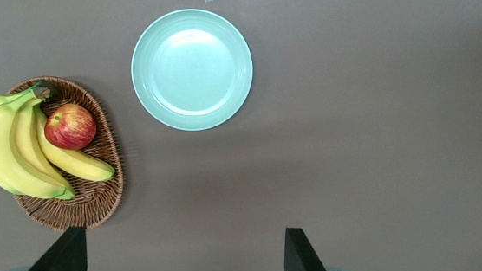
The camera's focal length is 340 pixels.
<question>If the red-yellow apple were pushed to the left in the image, would it end up nearer the photo's centre?
(1) no (2) yes</question>
<answer>1</answer>
<question>If you push the red-yellow apple sideways from its right side, as seen from the camera, does it move away from the gripper or toward the gripper?
(1) toward the gripper (2) away from the gripper</question>
<answer>2</answer>
